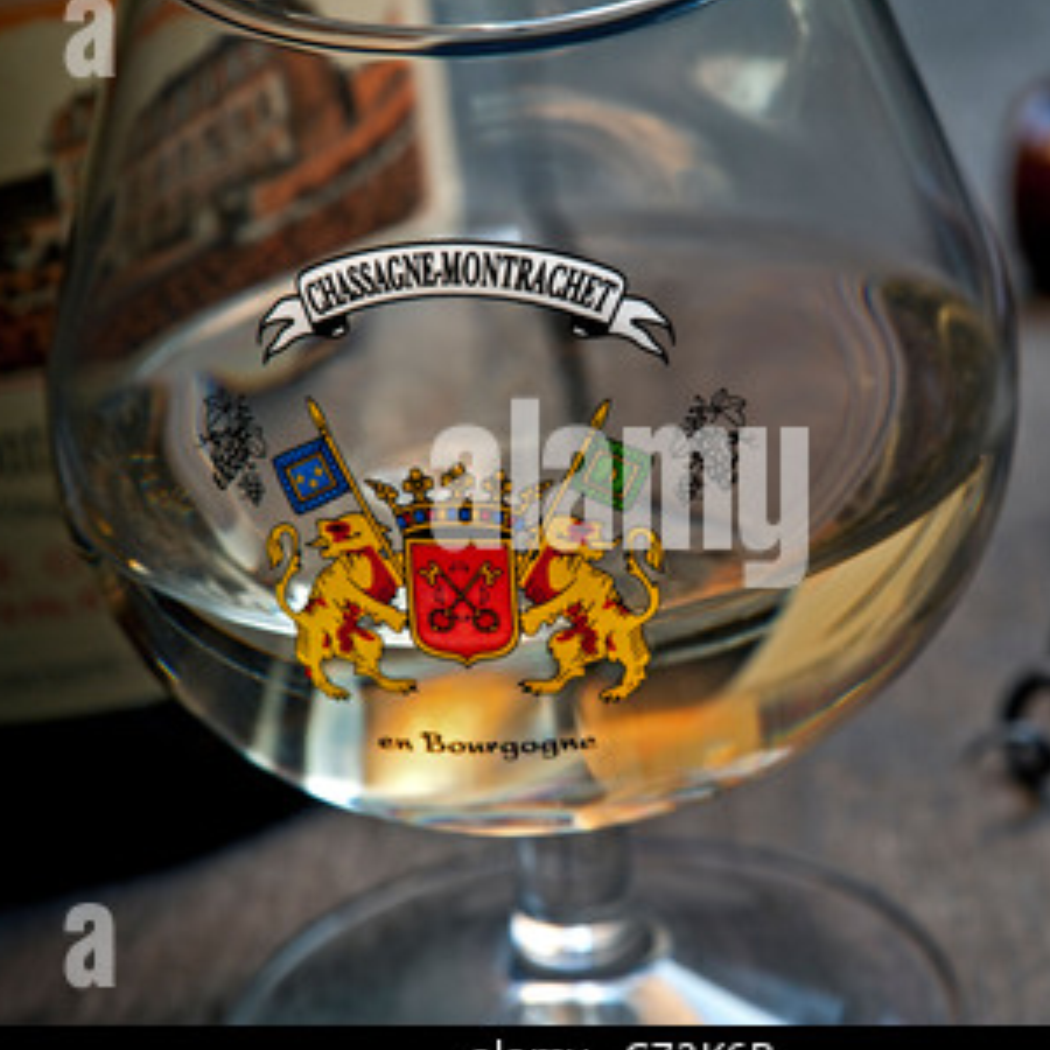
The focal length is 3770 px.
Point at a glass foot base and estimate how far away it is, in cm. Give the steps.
Position in the image: (677, 981)
Opposite edges: (250, 988), (936, 953)
Size in the image = √((936 - 250)² + (988 - 953)²) = 687 px
Actual size ≈ 5.5 cm
Distance = focal length · actual size / size in the image = 3770 · 5.5 / 687 = 30.2 cm
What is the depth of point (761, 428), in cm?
25.4
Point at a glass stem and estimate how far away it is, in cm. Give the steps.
Position in the image: (579, 908)
Opposite edges: (558, 838), (596, 978)
Size in the image = √((596 - 558)² + (978 - 838)²) = 145 px
Actual size ≈ 1.1 cm
Distance = focal length · actual size / size in the image = 3770 · 1.1 / 145 = 28.6 cm
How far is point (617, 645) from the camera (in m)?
0.247
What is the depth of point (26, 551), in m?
0.298
